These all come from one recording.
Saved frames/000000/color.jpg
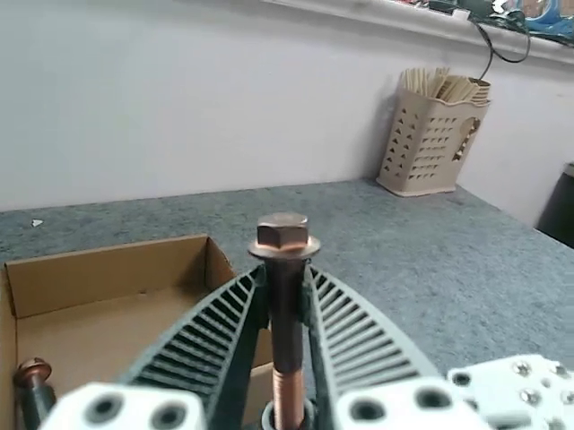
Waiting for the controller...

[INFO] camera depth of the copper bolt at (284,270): 11.7 centimetres.
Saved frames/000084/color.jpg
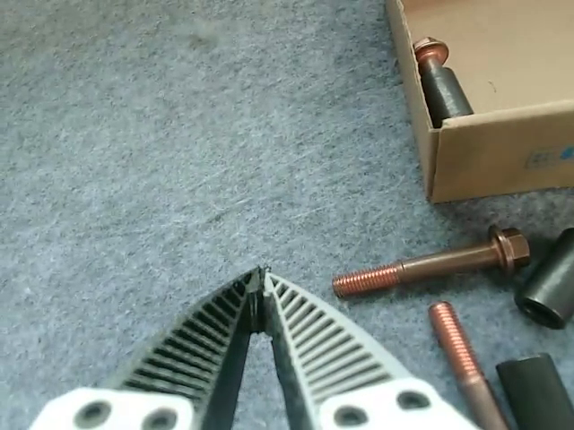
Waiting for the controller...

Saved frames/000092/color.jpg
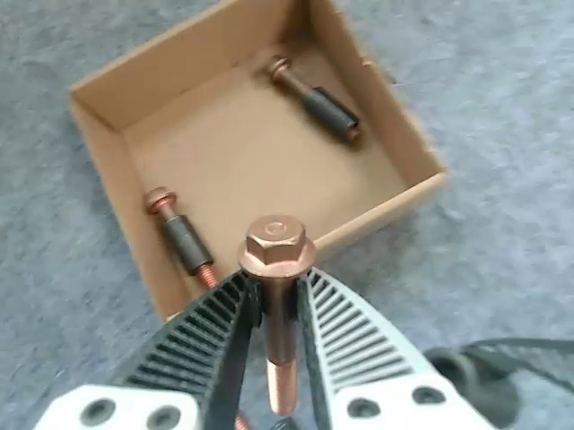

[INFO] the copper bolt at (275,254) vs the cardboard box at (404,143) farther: The cardboard box.
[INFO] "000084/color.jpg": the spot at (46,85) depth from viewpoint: 31.8 centimetres.
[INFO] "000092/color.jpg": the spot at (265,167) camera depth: 26.3 centimetres.
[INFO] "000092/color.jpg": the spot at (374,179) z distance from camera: 25.2 centimetres.
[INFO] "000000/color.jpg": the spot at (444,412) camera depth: 7.1 centimetres.
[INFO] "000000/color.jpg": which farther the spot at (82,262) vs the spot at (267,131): The spot at (267,131).
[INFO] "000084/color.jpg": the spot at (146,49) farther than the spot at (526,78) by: 10.6 centimetres.
